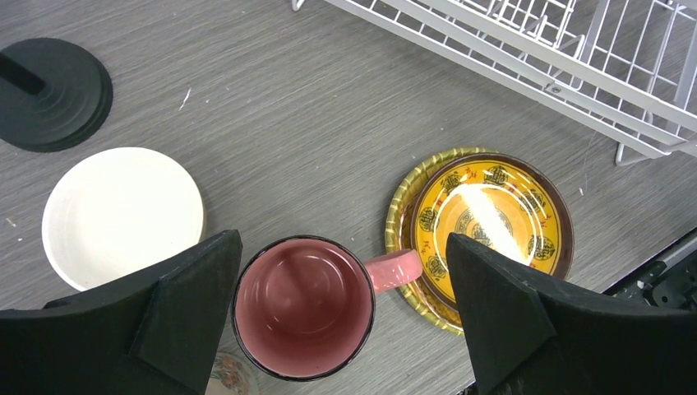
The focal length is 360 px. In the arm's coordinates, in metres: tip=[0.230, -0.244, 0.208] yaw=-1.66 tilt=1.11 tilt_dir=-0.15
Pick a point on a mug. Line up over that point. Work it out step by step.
Mug: at (288, 291)
Where the gripper would land: (328, 256)
Error right in the image ≈ -0.028 m
Error up in the image ≈ -0.023 m
Image right, in the arm's axes = (cos(yaw), sin(yaw)) = (cos(-1.66), sin(-1.66)) = (-0.089, -0.996)
Image up, in the arm's axes = (-sin(yaw), cos(yaw)) = (0.996, -0.089)
Move = error right × image right + error up × image up = -0.028 × (-0.089, -0.996) + (-0.023) × (0.996, -0.089) = (-0.020, 0.030) m
New position = tip + move = (0.230, -0.244) + (-0.020, 0.030) = (0.210, -0.214) m
Length of the move = √((-0.020)² + 0.030²) = 0.036 m
Lined up before moving (within 0.02 m)? 0.036 ≥ 0.02, so no
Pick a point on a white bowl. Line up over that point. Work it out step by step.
White bowl: at (124, 206)
Where the gripper would land: (328, 256)
Error right in the image ≈ -0.168 m
Error up in the image ≈ 0.047 m
Image right, in the arm's axes = (cos(yaw), sin(yaw)) = (cos(-1.66), sin(-1.66)) = (-0.089, -0.996)
Image up, in the arm's axes = (-sin(yaw), cos(yaw)) = (0.996, -0.089)
Move = error right × image right + error up × image up = -0.168 × (-0.089, -0.996) + 0.047 × (0.996, -0.089) = (0.062, 0.163) m
New position = tip + move = (0.230, -0.244) + (0.062, 0.163) = (0.292, -0.081) m
Length of the move = √(0.062² + 0.163²) = 0.174 m
Lined up before moving (within 0.02 m)? 0.174 ≥ 0.02, so no
